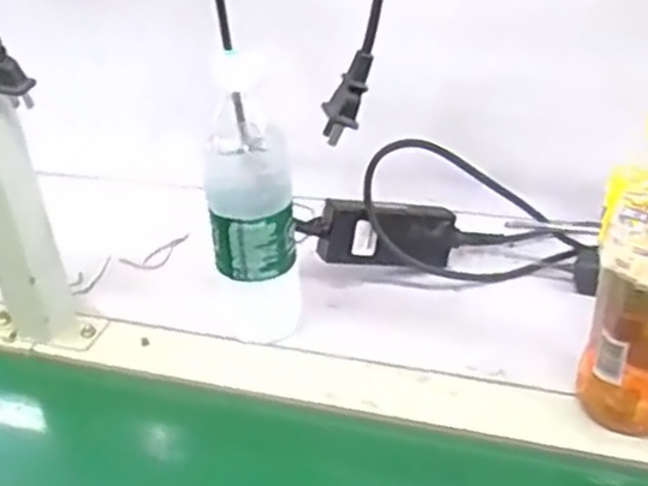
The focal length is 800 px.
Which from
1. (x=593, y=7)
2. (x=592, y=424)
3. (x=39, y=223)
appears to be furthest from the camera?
(x=593, y=7)

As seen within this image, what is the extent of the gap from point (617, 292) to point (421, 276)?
211 mm

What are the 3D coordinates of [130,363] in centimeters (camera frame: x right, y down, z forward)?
(-15.6, 9.7, 63.7)

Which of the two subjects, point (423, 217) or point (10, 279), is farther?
point (423, 217)

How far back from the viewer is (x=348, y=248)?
66.2cm

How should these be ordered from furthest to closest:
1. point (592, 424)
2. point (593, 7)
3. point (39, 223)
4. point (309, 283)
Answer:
point (593, 7) → point (309, 283) → point (39, 223) → point (592, 424)

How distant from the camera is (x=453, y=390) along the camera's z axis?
0.57 metres

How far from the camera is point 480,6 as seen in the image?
2.504 feet

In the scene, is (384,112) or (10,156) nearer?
(10,156)

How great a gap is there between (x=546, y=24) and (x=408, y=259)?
0.900ft

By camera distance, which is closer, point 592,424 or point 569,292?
point 592,424

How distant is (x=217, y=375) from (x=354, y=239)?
157 millimetres

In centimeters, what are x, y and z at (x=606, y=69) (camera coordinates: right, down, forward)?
(26.8, -16.5, 76.9)

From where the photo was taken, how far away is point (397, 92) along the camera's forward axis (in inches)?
30.49

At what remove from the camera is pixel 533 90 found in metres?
0.78

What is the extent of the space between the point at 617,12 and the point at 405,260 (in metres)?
0.32

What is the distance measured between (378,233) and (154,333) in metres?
0.20

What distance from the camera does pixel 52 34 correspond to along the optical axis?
780 mm

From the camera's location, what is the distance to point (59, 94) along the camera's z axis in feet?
2.67

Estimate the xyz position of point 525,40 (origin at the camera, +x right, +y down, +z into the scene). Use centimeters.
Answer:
(19.3, -19.4, 77.2)

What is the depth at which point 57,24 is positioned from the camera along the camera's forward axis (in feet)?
2.55

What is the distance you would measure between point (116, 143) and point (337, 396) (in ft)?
1.36

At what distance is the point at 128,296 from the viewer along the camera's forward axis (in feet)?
2.29
